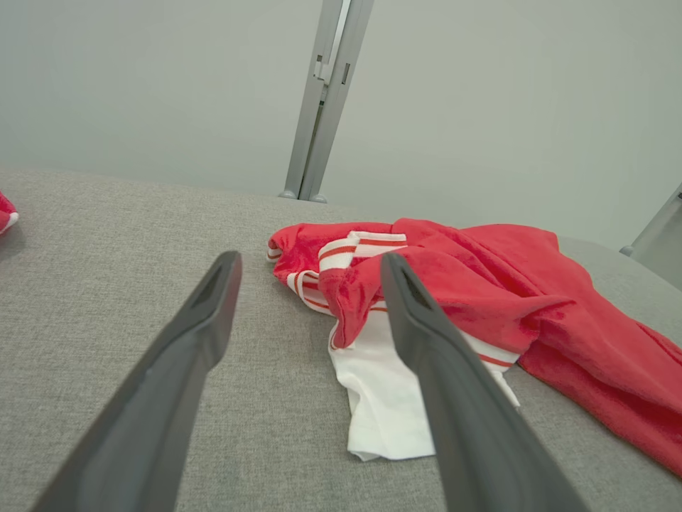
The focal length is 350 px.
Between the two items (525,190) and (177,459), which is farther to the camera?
(525,190)

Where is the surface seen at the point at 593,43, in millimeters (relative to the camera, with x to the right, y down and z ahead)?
(492, -414, 687)

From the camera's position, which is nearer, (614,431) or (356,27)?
(614,431)

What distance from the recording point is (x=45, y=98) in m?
0.52

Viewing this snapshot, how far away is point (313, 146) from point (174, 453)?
0.68m

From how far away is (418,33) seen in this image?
0.60m

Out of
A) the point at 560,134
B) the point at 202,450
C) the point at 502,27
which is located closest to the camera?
the point at 202,450

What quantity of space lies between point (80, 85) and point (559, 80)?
90.1 centimetres

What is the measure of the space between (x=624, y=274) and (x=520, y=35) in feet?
1.50

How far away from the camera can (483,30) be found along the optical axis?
627mm

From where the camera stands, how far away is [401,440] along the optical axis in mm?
193

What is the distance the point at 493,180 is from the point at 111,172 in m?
0.82

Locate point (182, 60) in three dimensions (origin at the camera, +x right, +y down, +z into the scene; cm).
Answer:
(-26.1, -32.7, 53.6)

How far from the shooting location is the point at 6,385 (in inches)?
5.95

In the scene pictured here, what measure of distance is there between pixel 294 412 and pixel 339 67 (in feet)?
1.94

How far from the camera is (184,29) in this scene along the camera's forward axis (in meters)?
0.51

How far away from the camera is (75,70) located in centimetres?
50.3

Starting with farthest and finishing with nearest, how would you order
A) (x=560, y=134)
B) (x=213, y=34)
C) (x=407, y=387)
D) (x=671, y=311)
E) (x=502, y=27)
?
(x=560, y=134) → (x=502, y=27) → (x=213, y=34) → (x=671, y=311) → (x=407, y=387)

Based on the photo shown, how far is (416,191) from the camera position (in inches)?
31.60

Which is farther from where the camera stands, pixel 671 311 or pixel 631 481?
pixel 671 311

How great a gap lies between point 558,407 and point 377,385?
0.450ft

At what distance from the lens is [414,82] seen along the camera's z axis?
65.2cm

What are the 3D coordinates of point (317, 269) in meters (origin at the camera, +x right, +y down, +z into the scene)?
(-0.015, 0.009, 0.241)
